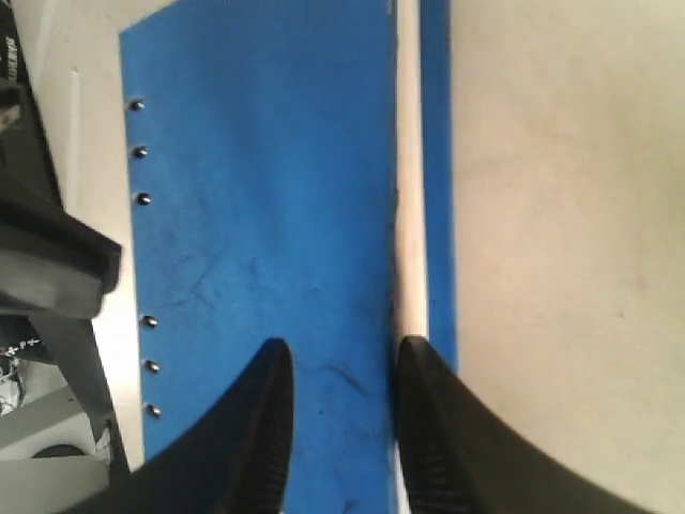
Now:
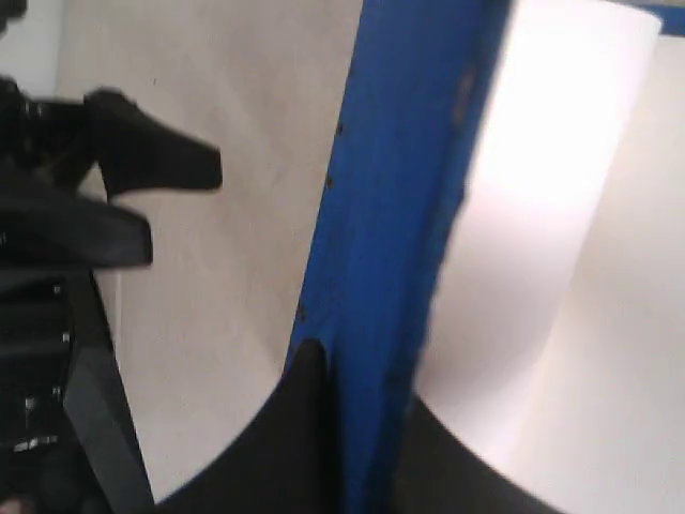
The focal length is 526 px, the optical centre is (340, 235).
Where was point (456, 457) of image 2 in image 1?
on the gripper
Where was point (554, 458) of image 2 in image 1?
out of view
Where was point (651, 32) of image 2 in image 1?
out of view
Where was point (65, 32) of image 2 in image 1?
out of view
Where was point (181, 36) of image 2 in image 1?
out of view
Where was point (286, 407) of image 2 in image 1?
on the gripper
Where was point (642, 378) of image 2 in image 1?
out of view
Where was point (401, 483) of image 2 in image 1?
on the gripper
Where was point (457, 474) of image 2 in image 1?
on the gripper
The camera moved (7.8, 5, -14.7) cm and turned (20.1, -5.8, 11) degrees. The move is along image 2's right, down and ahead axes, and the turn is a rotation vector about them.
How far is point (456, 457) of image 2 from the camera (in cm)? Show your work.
In image 1: it moves with the camera, so can't triangulate
Estimated depth ≈ 7.2 cm
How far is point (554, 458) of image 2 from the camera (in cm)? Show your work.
In image 1: out of view, so can't triangulate
Estimated depth ≈ 14.3 cm
